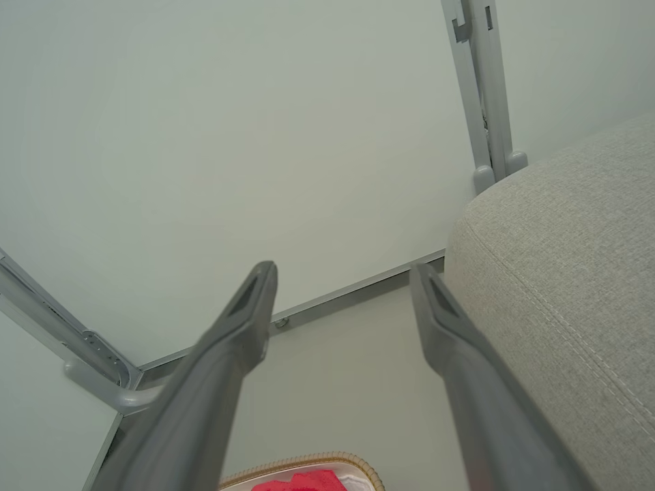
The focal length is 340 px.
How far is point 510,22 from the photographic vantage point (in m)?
0.533

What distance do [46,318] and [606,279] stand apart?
92.6 centimetres

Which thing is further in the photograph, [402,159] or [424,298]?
[402,159]

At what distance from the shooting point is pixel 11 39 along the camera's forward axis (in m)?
0.485

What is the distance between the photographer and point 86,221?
25.83 inches

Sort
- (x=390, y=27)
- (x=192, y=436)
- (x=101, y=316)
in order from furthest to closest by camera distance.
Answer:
(x=101, y=316) > (x=390, y=27) > (x=192, y=436)

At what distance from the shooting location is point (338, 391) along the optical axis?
657 mm

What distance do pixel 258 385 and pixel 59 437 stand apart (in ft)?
1.249

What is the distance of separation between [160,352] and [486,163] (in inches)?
34.61

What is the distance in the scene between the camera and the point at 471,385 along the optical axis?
68mm

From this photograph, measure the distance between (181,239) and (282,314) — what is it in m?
0.291

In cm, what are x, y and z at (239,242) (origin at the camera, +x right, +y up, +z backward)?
(-18.4, 0.6, -70.6)

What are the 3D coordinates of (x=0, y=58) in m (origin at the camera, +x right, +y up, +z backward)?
(-0.512, 0.294, -0.497)

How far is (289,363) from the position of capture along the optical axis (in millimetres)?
771

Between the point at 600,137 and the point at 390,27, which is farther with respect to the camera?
the point at 390,27

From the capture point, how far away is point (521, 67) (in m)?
0.568

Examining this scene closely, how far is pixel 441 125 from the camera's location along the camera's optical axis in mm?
611
